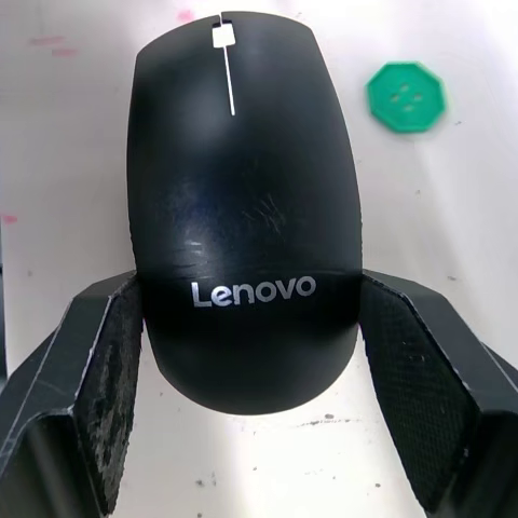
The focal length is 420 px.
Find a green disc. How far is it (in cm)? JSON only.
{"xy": [405, 92], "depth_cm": 24.5}
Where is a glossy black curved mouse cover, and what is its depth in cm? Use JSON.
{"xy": [244, 207], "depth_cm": 8.8}
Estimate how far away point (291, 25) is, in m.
0.109
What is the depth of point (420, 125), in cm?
24.0
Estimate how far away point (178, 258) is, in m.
0.090
